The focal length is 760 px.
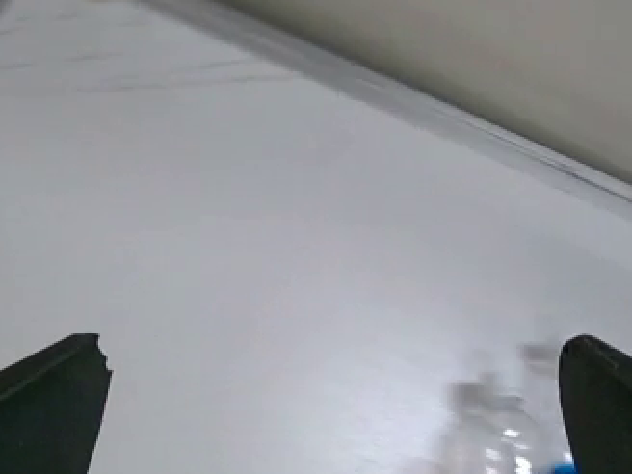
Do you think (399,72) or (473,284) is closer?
(473,284)

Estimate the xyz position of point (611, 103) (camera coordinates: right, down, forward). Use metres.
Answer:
(0.259, -0.117, 0.650)

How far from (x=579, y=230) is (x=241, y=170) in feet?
1.022

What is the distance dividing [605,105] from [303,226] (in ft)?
0.947

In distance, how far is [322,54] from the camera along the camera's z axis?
0.693 meters

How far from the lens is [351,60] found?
70.8cm

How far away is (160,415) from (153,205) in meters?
0.163

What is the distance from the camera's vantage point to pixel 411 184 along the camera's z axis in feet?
2.162

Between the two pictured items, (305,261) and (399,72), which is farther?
(399,72)

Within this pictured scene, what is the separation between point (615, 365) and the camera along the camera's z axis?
4.62 inches

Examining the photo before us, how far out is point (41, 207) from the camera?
578mm

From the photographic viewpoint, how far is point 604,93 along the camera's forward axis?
64.3cm

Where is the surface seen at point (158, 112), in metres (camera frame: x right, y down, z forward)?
(-0.128, -0.101, 0.630)

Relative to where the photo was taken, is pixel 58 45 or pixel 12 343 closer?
pixel 12 343

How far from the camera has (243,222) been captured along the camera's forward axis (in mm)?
610

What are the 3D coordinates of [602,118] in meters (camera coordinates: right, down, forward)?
(0.259, -0.107, 0.670)

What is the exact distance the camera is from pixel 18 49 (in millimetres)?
623

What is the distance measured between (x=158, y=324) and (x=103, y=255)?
68mm

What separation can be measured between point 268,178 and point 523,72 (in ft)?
0.791

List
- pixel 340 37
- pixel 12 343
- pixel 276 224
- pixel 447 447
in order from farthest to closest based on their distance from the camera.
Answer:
pixel 340 37 → pixel 276 224 → pixel 447 447 → pixel 12 343

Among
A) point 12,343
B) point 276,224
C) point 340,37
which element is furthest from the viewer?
point 340,37

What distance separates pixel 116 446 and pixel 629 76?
495 millimetres

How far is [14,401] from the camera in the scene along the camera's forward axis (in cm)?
11.4
